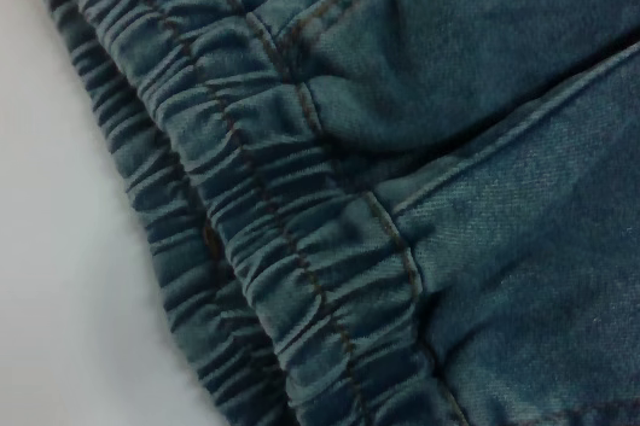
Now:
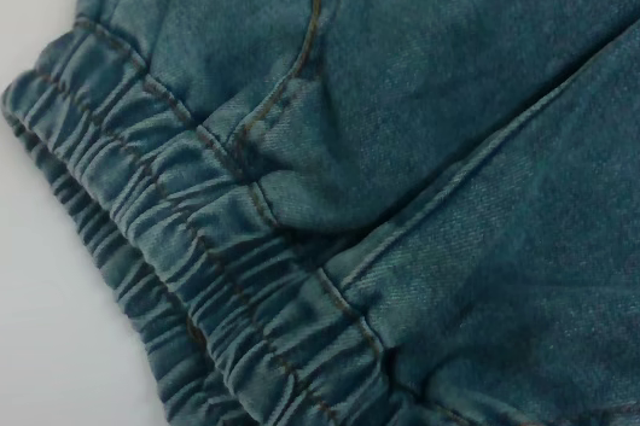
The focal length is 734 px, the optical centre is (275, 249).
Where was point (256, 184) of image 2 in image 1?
[304, 84]
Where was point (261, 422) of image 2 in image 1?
[275, 340]
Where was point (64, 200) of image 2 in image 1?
[82, 72]
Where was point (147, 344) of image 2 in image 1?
[154, 244]
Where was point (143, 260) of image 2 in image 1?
[166, 147]
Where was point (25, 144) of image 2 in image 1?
[49, 2]
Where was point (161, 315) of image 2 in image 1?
[174, 213]
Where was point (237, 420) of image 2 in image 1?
[249, 338]
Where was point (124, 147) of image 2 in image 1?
[164, 21]
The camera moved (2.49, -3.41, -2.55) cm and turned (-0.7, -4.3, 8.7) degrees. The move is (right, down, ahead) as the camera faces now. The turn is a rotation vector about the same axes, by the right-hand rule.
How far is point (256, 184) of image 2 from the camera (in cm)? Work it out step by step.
Same point in image 1: (304, 84)
Lens distortion: small
Corrected for the turn = (304, 84) rotated by (0.7, 4.3, -8.7) degrees = (333, 67)
Disparity in y = 67 - 184 = -117 px
Pixels from centre = 67 - 249 = -182 px
Depth = (focal length * move down - pixels from centre * move ahead) / disparity = (734 * (-3.41) - (-182) * (-2.55)) / (-117) = (-2502.94 - 464.1) / (-117) = -2967.04 / (-117) = 25.4 cm
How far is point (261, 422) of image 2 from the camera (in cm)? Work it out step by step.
Same point in image 1: (275, 340)
Lens distortion: small
Corrected for the turn = (275, 340) rotated by (0.7, 4.3, -8.7) degrees = (343, 326)
Disparity in y = 326 - 422 = -96 px
Pixels from centre = 326 - 249 = 77 px
Depth = (focal length * move down - pixels from centre * move ahead) / disparity = (734 * (-3.41) - 77 * (-2.55)) / (-96) = (-2502.94 - (-196.35)) / (-96) = -2306.59 / (-96) = 24.0 cm
